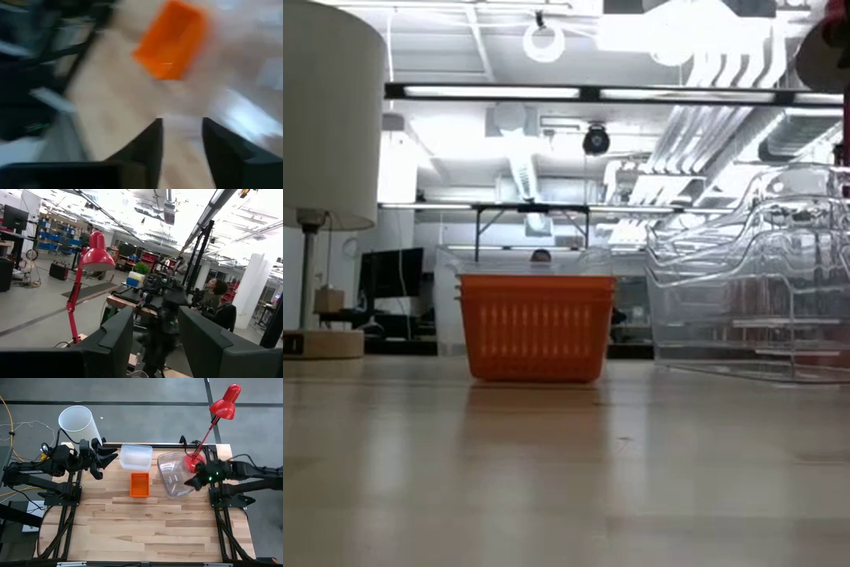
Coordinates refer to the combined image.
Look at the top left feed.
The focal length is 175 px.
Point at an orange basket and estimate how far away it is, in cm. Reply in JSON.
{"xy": [173, 39], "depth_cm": 41.6}
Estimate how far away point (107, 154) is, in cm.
48.4
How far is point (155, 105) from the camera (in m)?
0.420
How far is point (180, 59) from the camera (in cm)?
37.1
